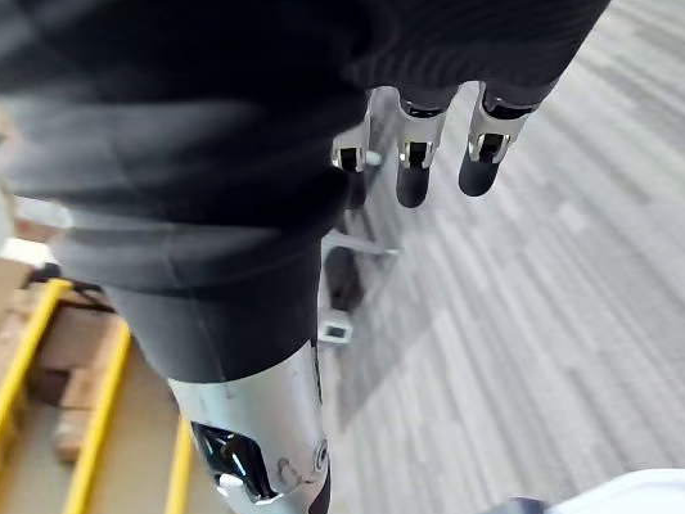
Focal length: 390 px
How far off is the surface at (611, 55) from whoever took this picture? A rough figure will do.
0.82 metres
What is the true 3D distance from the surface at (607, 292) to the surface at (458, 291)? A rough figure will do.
0.43 metres
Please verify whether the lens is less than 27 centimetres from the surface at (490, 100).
yes
